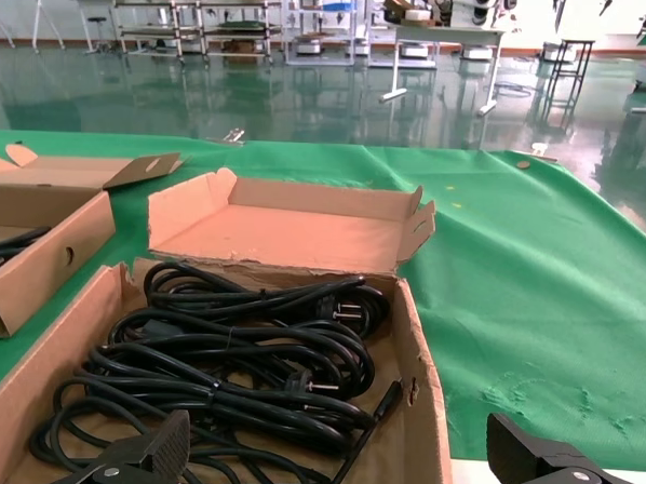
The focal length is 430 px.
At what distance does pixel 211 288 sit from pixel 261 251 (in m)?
0.073

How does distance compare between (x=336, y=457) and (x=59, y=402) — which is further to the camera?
(x=59, y=402)

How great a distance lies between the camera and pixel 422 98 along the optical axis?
3.850 m

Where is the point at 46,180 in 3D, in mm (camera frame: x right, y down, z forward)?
(-388, -86, 593)

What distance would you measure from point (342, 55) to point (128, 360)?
5.591m

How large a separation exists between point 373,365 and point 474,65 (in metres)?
5.278

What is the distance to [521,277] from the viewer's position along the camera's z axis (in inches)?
16.23

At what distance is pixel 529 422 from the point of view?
0.271 meters

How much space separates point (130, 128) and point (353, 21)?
2.948m

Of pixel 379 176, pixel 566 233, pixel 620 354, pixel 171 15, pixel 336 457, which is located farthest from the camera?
pixel 171 15

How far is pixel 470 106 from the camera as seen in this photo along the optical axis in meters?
3.631

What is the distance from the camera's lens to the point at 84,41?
5578mm

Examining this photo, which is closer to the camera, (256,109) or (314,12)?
(256,109)

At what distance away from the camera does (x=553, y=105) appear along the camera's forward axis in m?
3.622

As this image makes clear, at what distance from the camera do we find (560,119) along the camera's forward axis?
10.965 feet

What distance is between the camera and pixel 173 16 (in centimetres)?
517.8

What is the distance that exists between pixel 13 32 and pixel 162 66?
7.236ft

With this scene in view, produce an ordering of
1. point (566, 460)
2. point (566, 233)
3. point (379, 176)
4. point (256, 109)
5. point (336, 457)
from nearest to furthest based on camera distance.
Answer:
point (566, 460), point (336, 457), point (566, 233), point (379, 176), point (256, 109)

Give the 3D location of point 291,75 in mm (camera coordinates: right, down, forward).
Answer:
(-353, -1845, 4701)

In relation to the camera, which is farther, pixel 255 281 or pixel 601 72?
pixel 601 72

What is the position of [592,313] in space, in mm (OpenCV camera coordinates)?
(236, 63, 365)

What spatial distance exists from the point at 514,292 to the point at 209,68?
5.244 m

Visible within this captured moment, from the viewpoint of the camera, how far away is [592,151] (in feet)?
9.189
